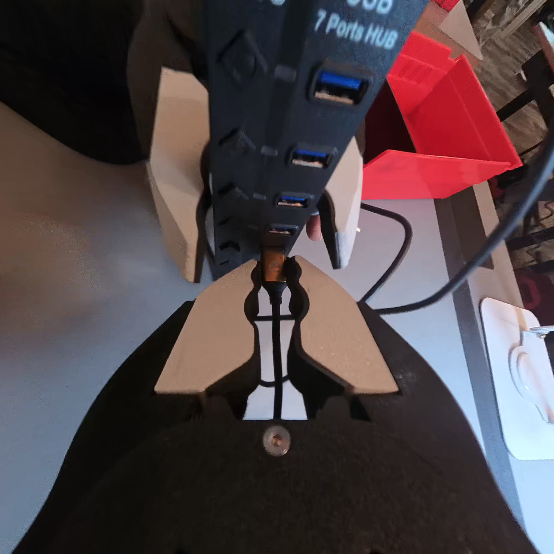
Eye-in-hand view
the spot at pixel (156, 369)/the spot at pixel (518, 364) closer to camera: spot at pixel (156, 369)
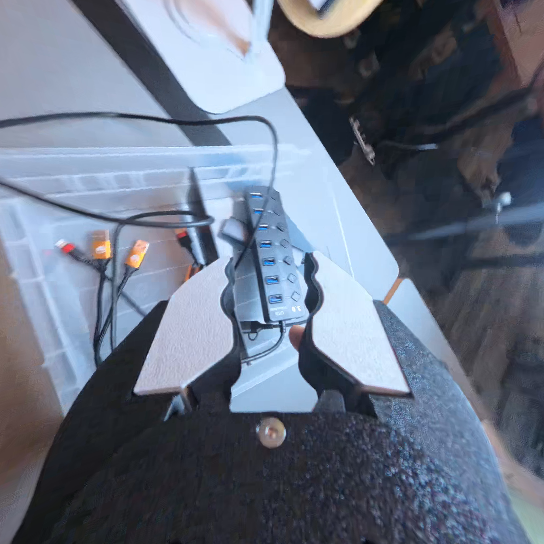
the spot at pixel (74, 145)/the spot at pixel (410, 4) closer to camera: spot at pixel (74, 145)
